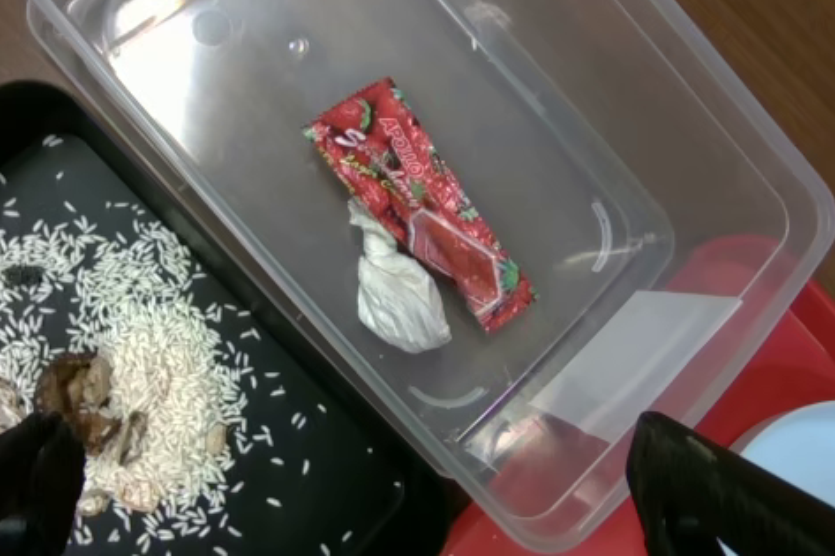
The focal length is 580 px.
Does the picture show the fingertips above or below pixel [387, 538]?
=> above
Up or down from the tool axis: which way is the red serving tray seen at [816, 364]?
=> down
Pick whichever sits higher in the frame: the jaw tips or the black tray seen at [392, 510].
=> the jaw tips
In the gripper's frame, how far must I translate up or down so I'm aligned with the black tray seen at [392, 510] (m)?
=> 0.168 metres down
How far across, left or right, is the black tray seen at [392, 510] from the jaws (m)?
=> 0.018 metres to the right
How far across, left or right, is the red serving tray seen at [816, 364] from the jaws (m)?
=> 0.267 metres to the right
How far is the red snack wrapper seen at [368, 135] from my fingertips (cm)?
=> 20.4 centimetres
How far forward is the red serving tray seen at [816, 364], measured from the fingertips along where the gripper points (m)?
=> 0.194 metres
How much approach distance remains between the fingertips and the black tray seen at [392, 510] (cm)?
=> 12.0 centimetres
